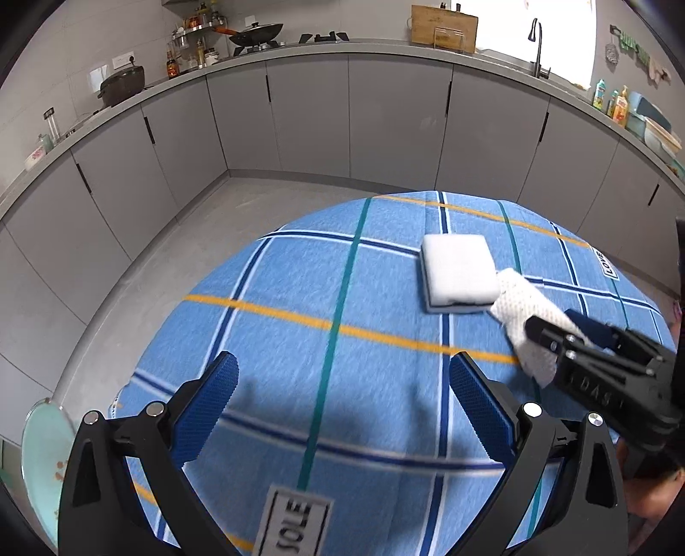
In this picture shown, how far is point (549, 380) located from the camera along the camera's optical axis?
134mm

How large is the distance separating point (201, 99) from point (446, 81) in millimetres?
1227

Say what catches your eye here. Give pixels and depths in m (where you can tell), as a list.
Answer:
- pale green plate (43, 461)
- blue checked tablecloth (299, 342): 0.171 m
- wok (256, 34)

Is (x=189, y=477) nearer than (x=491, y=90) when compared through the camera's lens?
Yes

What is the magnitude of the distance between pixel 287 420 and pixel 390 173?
1256mm

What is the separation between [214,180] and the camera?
139.5cm

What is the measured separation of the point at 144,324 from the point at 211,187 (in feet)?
3.04

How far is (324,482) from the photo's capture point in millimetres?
119

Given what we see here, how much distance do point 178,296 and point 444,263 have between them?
3.636ft

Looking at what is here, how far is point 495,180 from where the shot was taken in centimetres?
101.4

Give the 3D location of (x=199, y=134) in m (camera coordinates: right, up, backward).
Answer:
(-0.791, 0.814, -1.138)

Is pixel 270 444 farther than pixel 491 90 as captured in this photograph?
No

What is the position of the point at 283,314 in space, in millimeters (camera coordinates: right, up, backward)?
(-42, -23, -182)

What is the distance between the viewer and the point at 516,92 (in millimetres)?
669

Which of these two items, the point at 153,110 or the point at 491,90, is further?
the point at 153,110

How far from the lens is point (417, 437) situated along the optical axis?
13.5cm

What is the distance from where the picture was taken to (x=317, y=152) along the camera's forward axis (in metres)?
1.23

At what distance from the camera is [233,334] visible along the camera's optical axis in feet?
0.56
